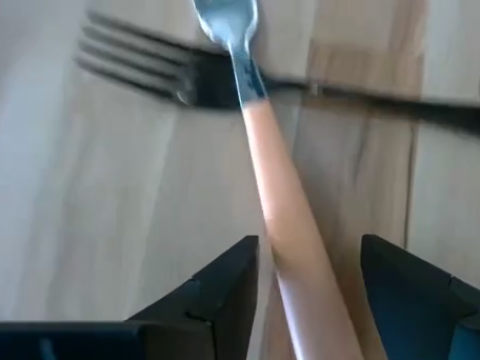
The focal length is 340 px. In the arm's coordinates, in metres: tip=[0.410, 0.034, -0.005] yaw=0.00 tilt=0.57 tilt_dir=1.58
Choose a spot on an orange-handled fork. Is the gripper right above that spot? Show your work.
Orange-handled fork: pixel (275, 200)
Spot straight below the gripper: (313, 252)
Offset right in the image: about -0.012 m
Offset up in the image: about 0.015 m
Image right, in the arm's axes = (cos(yaw), sin(yaw)) = (cos(0.00), sin(0.00)) = (1.000, 0.000)
Image up, in the arm's axes = (-sin(yaw), cos(yaw)) = (0.000, 1.000)
Move = offset right * image right + offset up * image up = -0.012 * (1.000, 0.000) + 0.015 * (0.000, 1.000) = (-0.012, 0.015) m
Target = tip + move = (0.410, 0.034) + (-0.012, 0.015) = (0.398, 0.049) m
Distance to move = sqrt((-0.012)^2 + 0.015^2) = 0.019 m
Lined up (within 0.02 m)? 0.019 < 0.02, so yes
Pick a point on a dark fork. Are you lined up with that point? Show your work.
Dark fork: pixel (448, 105)
Spot straight below the gripper: (313, 252)
Offset right in the image: about 0.051 m
Offset up in the image: about 0.053 m
Image right, in the arm's axes = (cos(yaw), sin(yaw)) = (cos(0.00), sin(0.00)) = (1.000, 0.000)
Image up, in the arm's axes = (-sin(yaw), cos(yaw)) = (0.000, 1.000)
Move = offset right * image right + offset up * image up = 0.051 * (1.000, 0.000) + 0.053 * (0.000, 1.000) = (0.051, 0.053) m
Target = tip + move = (0.410, 0.034) + (0.051, 0.053) = (0.461, 0.087) m
Distance to move = sqrt(0.051^2 + 0.053^2) = 0.074 m
Lined up (within 0.02 m)? 0.074 >= 0.02, so no
